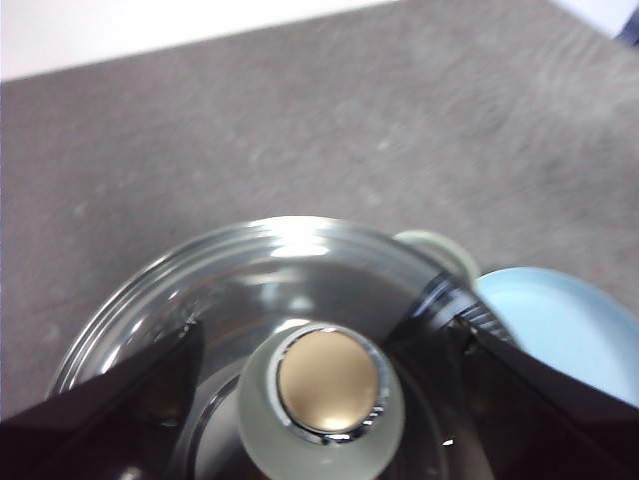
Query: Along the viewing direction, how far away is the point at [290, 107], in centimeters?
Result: Roughly 56.7 cm.
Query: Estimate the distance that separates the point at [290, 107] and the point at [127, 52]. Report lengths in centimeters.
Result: Roughly 22.7 cm in a straight line.
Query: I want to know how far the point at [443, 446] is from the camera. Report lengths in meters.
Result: Depth: 0.254 m.
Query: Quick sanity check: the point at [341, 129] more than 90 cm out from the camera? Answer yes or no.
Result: no
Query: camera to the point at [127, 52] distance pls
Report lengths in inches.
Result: Looks like 23.2 in.
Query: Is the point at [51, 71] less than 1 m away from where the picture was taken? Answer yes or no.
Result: yes
